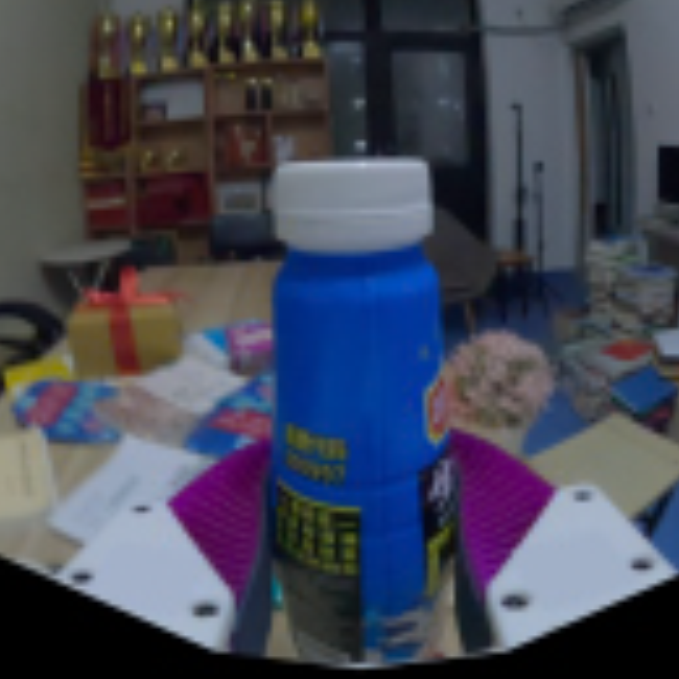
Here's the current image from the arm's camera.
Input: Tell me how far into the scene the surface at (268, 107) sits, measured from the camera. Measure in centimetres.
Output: Roughly 278.5 cm.
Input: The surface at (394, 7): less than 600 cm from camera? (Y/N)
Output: Y.
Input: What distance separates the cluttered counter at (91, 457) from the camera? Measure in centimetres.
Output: I'd say 52.8 cm.
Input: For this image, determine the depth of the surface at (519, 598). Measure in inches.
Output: 2.8 in or so.
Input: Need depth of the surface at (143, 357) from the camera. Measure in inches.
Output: The surface at (143, 357) sits about 29.0 in away.
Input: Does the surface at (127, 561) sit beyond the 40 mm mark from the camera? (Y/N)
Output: Y.
